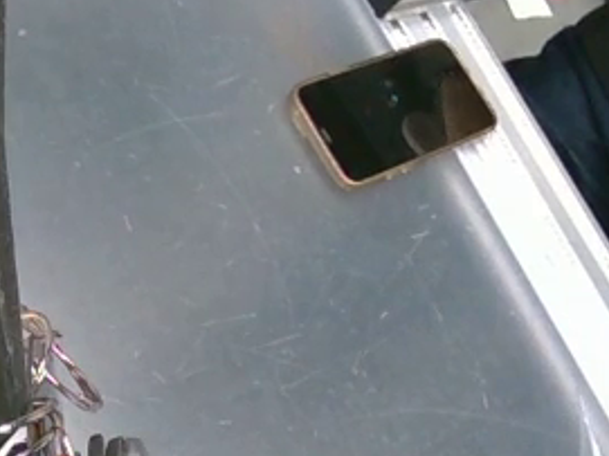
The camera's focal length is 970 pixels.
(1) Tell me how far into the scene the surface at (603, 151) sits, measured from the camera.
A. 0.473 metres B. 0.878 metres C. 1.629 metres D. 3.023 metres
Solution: B
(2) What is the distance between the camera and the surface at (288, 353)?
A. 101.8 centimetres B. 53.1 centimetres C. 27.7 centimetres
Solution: B
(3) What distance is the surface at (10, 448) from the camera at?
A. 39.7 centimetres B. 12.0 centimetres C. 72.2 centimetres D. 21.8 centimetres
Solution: B
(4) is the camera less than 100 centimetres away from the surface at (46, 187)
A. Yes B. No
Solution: A
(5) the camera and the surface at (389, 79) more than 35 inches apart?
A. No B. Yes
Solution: A
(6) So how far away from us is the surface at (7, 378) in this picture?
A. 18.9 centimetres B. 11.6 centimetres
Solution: B
